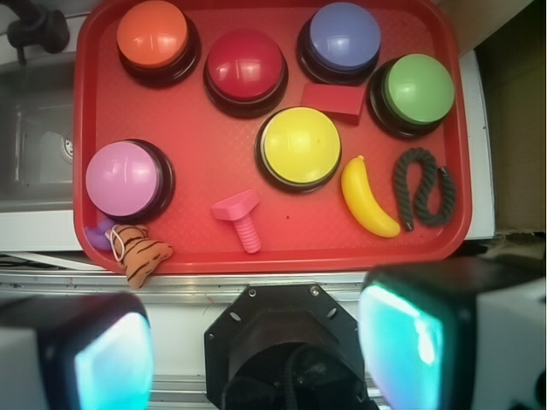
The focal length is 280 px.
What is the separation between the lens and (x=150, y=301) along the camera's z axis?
28.8 cm

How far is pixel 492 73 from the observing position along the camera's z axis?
11.53 inches

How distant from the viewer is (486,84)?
0.989 feet

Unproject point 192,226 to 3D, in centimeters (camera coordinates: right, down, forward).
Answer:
(-6.9, 1.8, 29.1)

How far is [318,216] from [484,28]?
25.2 centimetres

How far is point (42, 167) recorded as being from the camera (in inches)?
11.77

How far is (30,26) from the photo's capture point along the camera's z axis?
266 millimetres

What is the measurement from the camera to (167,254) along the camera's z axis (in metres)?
0.279

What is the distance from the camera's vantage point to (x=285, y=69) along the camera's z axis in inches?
10.94

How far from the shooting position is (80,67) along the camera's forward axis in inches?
11.10

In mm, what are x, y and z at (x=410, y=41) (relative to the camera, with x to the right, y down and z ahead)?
(169, -188, 300)

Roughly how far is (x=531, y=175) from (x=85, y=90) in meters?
0.470

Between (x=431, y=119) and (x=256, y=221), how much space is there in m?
0.198

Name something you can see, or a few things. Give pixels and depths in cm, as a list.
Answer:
- red flat block [334, 102]: 27.9 cm
- green button [418, 89]: 26.1 cm
- red button [244, 64]: 25.7 cm
- yellow button [300, 148]: 25.9 cm
- banana [369, 197]: 27.9 cm
- pink screw [239, 217]: 26.9 cm

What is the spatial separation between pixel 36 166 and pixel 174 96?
17.6 centimetres
